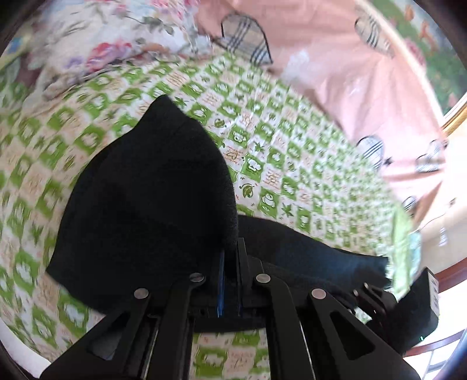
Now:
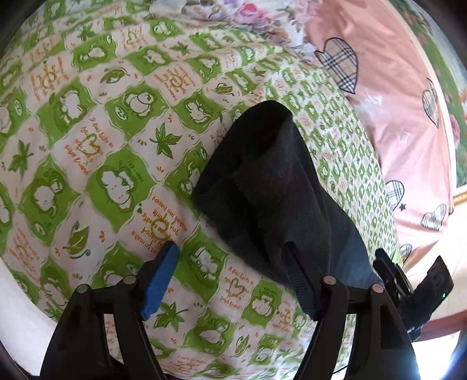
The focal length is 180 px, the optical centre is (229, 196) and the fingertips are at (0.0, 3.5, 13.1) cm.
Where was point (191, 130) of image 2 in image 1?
[46, 220]
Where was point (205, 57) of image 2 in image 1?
[53, 141]
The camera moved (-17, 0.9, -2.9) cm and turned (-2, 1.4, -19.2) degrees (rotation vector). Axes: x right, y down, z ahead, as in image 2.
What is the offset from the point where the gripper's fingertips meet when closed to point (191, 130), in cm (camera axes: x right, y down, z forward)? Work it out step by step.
In image 1: (46, 220)
Lens distortion: too large to triangulate
Depth by eye ≈ 14.1 cm
Right of the camera ≈ -3.2 cm
Down from the camera ≈ -5.5 cm
Offset = (right, down, depth) − fingertips = (-3.2, -5.5, 14.1) − (0.0, 3.5, 13.1) = (-3.2, -9.0, 1.0) cm
Between the fingers? no
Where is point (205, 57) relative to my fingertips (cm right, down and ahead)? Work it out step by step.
In image 1: (53, 141)
Lens distortion: too large to triangulate
Depth by eye ≈ 15.9 cm
Right of the camera ≈ -2.8 cm
Down from the camera ≈ -15.9 cm
Offset = (right, down, depth) − fingertips = (-2.8, -15.9, 15.9) − (0.0, 3.5, 13.1) = (-2.8, -19.4, 2.8) cm
Between the fingers? no
